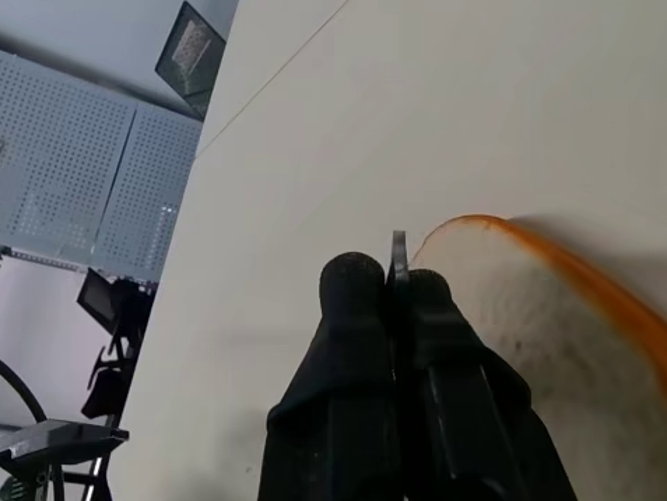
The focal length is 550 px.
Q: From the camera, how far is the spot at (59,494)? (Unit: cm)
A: The spot at (59,494) sits about 23.7 centimeters away.
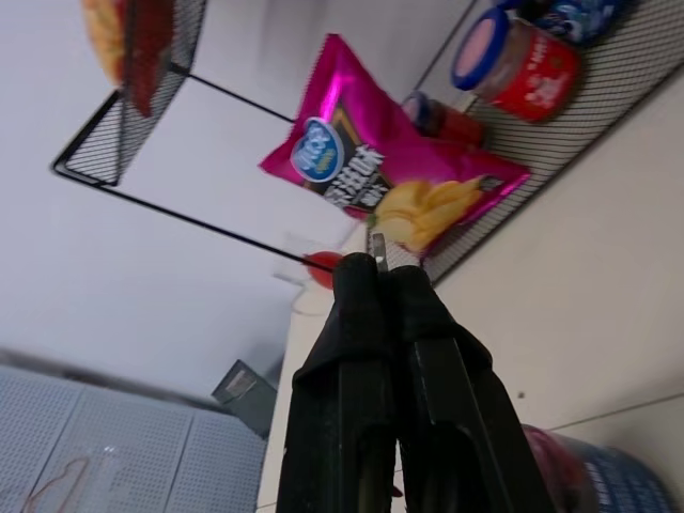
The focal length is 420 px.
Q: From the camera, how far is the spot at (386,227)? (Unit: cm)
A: The spot at (386,227) sits about 39.0 centimeters away.
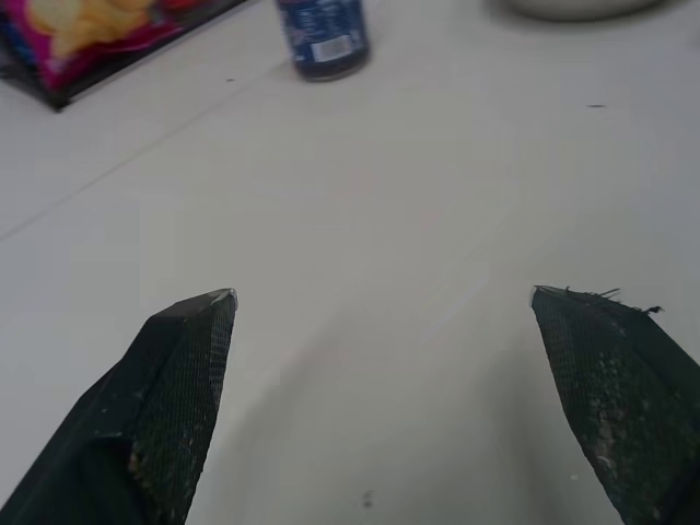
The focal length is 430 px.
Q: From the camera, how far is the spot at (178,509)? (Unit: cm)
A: The spot at (178,509) sits about 6.9 centimeters away.
